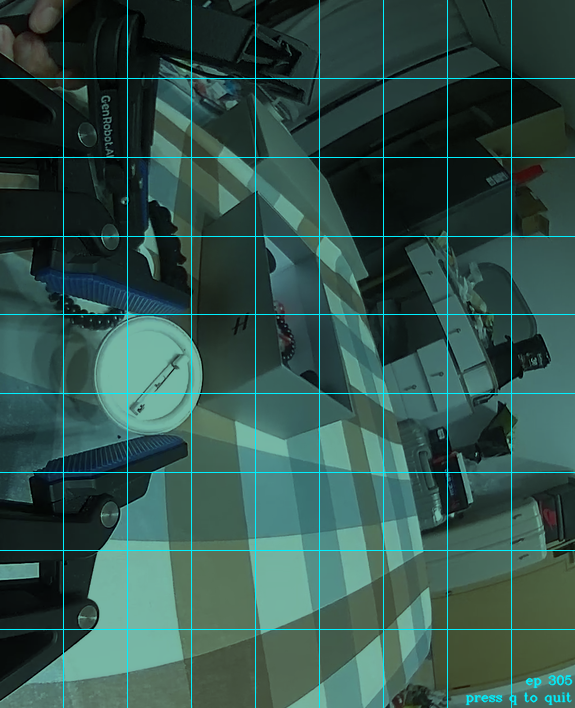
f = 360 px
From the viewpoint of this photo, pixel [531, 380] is six feet away.
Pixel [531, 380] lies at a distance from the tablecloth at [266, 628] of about seven feet.
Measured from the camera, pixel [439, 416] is five feet away.
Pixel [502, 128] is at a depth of six feet.
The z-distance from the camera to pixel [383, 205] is seven feet.
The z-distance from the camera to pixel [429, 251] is six feet.
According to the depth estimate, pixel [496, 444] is five feet from the camera.
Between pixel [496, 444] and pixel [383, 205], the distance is five feet.
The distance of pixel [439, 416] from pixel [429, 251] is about three feet.
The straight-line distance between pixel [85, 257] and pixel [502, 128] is nine feet.
